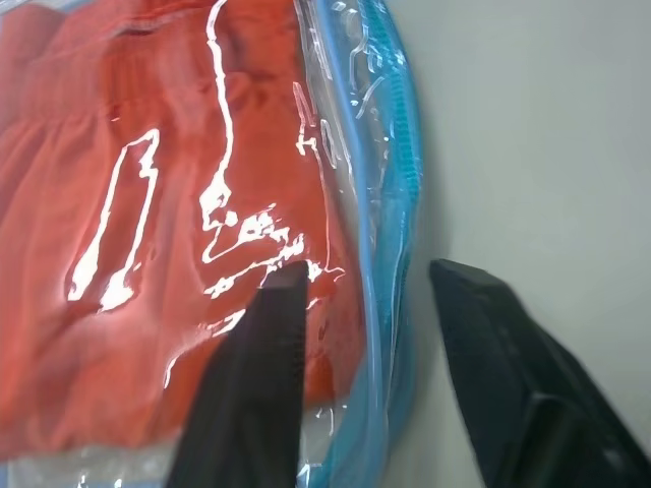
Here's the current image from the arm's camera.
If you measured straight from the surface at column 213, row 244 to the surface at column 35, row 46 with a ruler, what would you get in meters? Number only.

0.174

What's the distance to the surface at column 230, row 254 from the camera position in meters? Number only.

0.131

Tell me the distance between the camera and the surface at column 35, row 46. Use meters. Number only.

0.211

